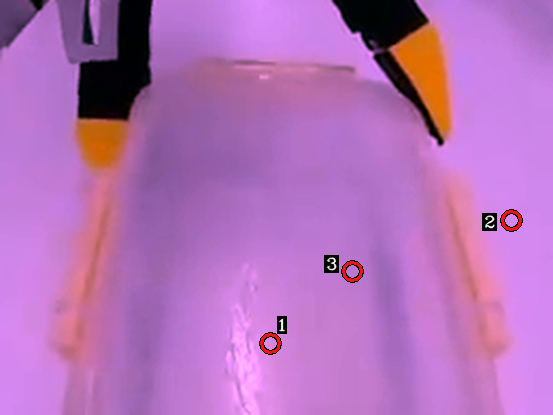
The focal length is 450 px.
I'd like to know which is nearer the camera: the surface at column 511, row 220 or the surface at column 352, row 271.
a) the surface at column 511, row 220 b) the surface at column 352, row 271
b) the surface at column 352, row 271
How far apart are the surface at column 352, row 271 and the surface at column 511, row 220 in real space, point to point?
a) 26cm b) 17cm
b) 17cm
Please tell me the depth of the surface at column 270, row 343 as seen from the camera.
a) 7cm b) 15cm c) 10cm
c) 10cm
